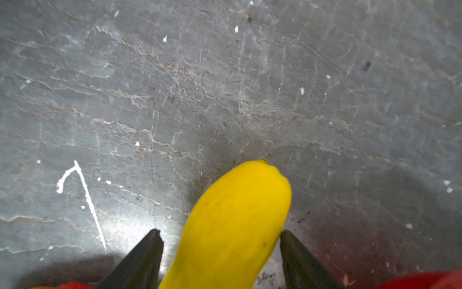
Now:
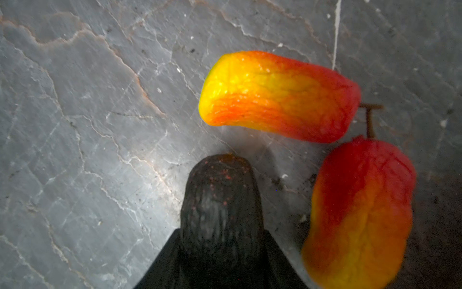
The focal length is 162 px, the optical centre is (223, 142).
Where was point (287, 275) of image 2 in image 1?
on the gripper
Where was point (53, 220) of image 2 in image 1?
out of view
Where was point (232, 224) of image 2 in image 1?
moved
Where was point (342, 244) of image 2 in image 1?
out of view
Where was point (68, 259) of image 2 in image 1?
out of view
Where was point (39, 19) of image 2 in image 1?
out of view
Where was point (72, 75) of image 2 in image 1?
out of view
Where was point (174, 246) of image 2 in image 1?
on the gripper
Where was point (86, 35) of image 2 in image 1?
out of view
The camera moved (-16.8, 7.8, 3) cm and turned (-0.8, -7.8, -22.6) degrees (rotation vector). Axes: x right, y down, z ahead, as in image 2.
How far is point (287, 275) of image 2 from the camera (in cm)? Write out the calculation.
Match in image 1: it moves with the camera, so can't triangulate
Estimated depth: about 6.0 cm
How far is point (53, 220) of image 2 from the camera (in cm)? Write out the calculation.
Match in image 1: out of view, so can't triangulate
Estimated depth: about 12.1 cm
